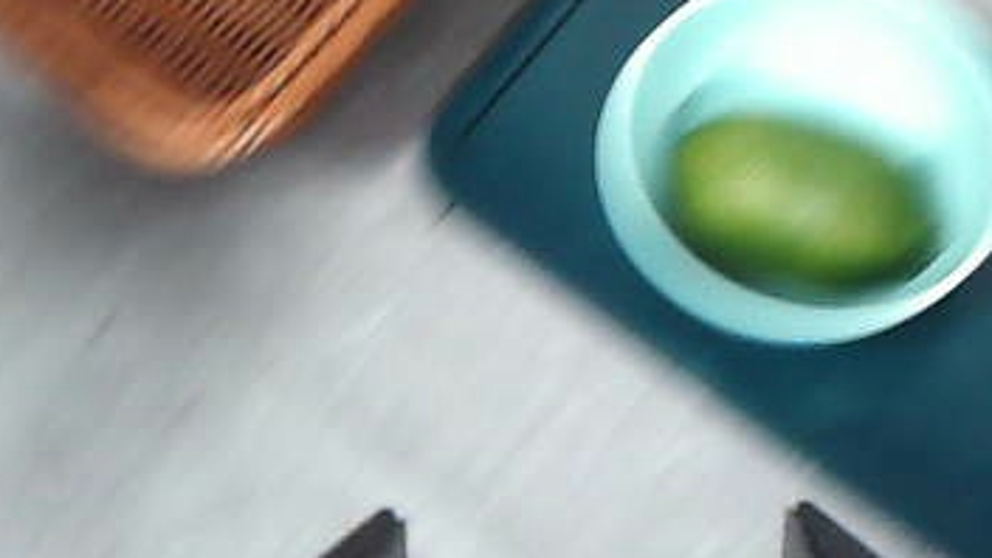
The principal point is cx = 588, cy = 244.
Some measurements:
Prompt: how far away is the dull green avocado from the gripper's fingertips in x, y and z? use centimetres and camera axes x right, y down, z forward, measuring from the fingertips.
Response: (6.2, -4.1, 24.9)

